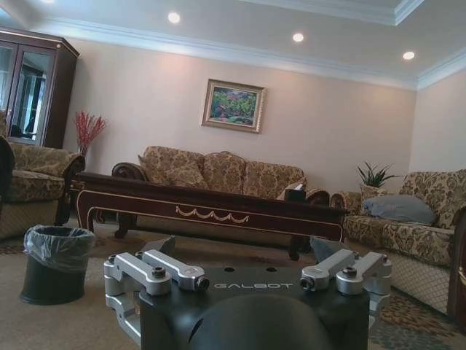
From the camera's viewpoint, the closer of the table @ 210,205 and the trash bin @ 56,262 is the trash bin.
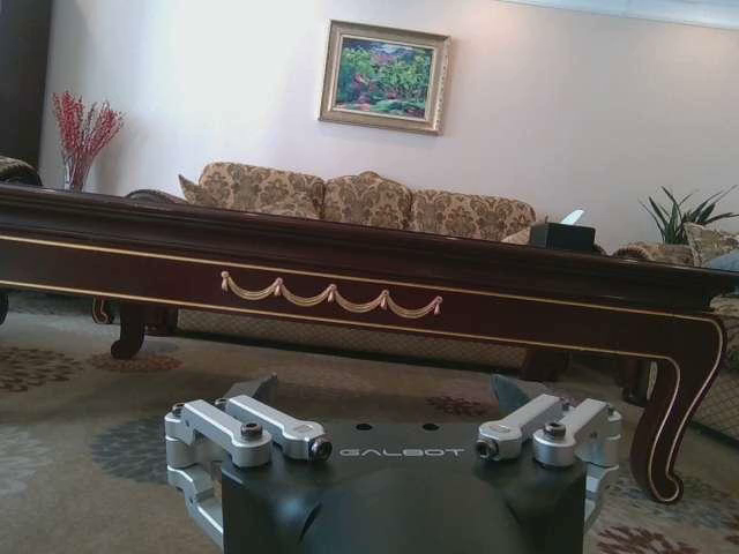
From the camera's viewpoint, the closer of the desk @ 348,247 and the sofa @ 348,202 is the desk.
